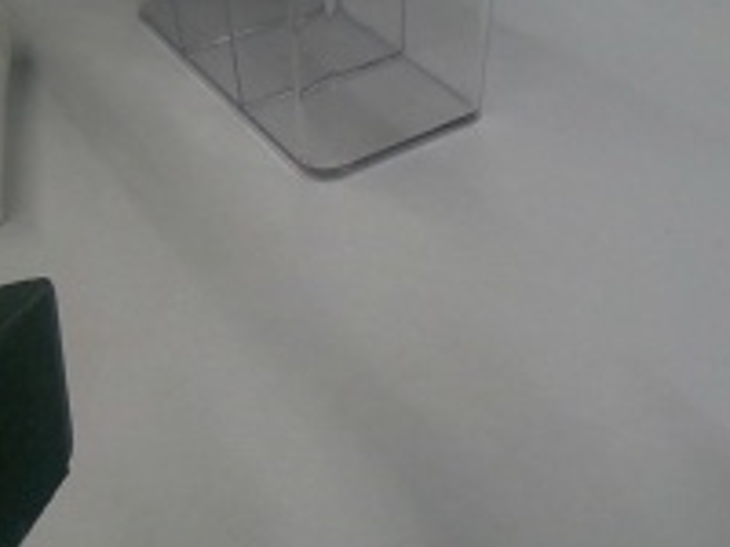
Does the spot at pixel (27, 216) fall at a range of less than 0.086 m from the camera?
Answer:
No.
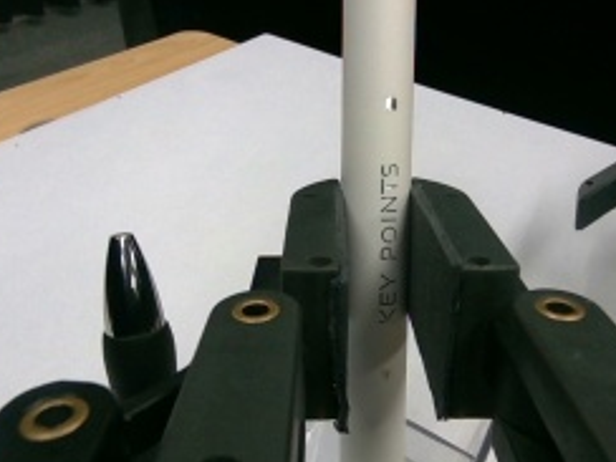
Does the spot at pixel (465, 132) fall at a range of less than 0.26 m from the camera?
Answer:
No.
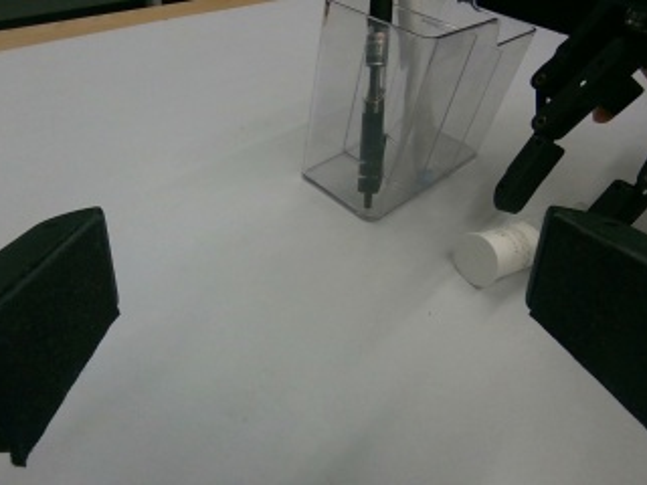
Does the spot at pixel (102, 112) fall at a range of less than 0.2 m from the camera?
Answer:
No.
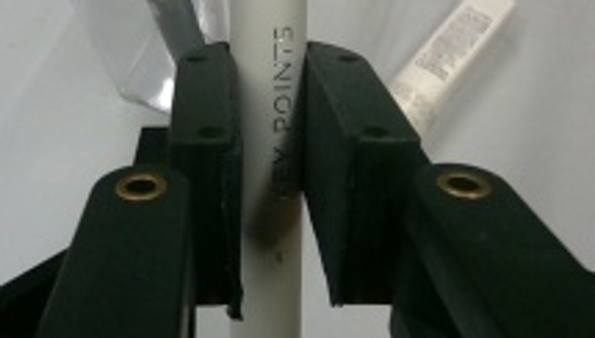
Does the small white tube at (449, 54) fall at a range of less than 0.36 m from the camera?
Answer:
Yes.
